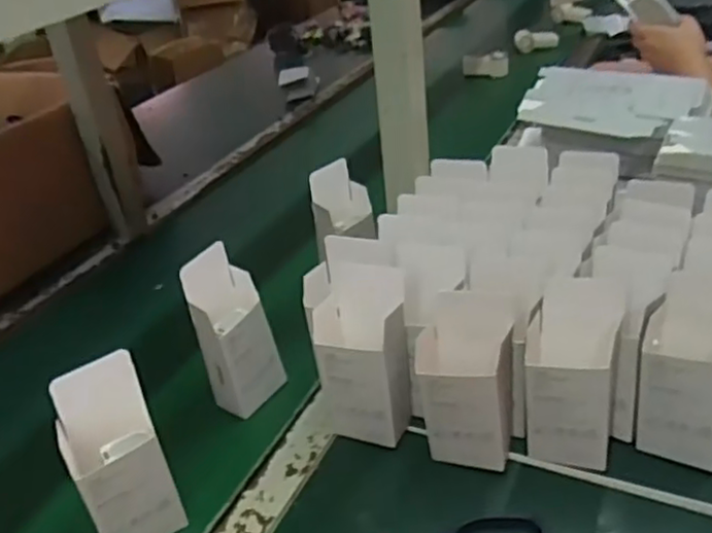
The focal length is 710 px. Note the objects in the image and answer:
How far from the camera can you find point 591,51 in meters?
1.414

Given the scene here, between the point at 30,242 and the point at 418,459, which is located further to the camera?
the point at 30,242

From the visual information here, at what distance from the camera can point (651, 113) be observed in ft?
2.593

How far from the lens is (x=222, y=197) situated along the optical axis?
1.100 meters

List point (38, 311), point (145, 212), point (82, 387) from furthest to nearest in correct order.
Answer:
point (145, 212) > point (38, 311) > point (82, 387)

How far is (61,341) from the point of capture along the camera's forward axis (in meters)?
0.803

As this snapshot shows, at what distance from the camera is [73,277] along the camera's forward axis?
3.011 ft

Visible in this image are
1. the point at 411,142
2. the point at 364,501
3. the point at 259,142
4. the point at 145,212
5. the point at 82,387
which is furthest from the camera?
the point at 259,142

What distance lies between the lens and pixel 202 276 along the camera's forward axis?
637 mm

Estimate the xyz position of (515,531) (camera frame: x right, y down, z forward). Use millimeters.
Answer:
(120, 200, 530)

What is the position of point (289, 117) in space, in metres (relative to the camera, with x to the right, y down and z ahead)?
(-0.129, -0.286, 1.362)

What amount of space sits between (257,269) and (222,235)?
0.362 feet

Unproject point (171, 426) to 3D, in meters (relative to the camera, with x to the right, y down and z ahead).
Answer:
(-0.176, 0.153, 0.676)

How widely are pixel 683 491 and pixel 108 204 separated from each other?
77.5 cm

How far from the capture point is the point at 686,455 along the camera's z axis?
560 mm

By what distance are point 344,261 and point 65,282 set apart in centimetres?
46.3

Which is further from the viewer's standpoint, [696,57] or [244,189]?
[244,189]

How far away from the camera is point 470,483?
57.4cm

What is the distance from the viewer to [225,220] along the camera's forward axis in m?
1.023

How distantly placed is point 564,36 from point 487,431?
1.351 m

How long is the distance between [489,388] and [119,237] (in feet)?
2.095

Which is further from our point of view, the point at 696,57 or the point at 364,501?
the point at 696,57

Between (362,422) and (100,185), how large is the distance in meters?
0.548
